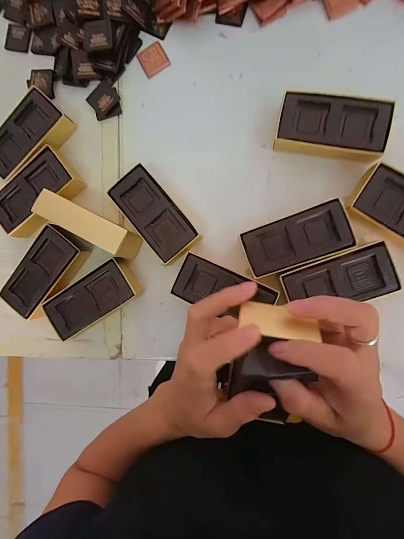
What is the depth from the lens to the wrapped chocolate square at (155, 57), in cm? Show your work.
Edge pixels: (145, 48), (160, 72)
Real size parallel to the image plane ≈ 3.6 cm
Size in the image = √((160 - 145)² + (72 - 48)²) = 28 px
Focal length ≈ 270 px
Distance from the camera = focal length · real size / size in the image = 270 · 3.6 / 28 = 34.7 cm
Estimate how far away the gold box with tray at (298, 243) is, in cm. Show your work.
Edge pixels: (246, 258), (348, 221)
Real size parallel to the image plane ≈ 12.4 cm
Size in the image = √((348 - 246)² + (258 - 221)²) = 109 px
Distance from the camera = focal length · real size / size in the image = 270 · 12.4 / 109 = 30.7 cm
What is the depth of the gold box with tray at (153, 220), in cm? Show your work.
Edge pixels: (122, 177), (183, 250)
Real size parallel to the image plane ≈ 11.7 cm
Size in the image = √((183 - 122)² + (250 - 177)²) = 95 px
Distance from the camera = focal length · real size / size in the image = 270 · 11.7 / 95 = 33.3 cm
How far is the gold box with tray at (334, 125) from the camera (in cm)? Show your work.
Edge pixels: (279, 117), (390, 131)
Real size parallel to the image plane ≈ 12.7 cm
Size in the image = √((390 - 279)² + (131 - 117)²) = 112 px
Distance from the camera = focal length · real size / size in the image = 270 · 12.7 / 112 = 30.6 cm
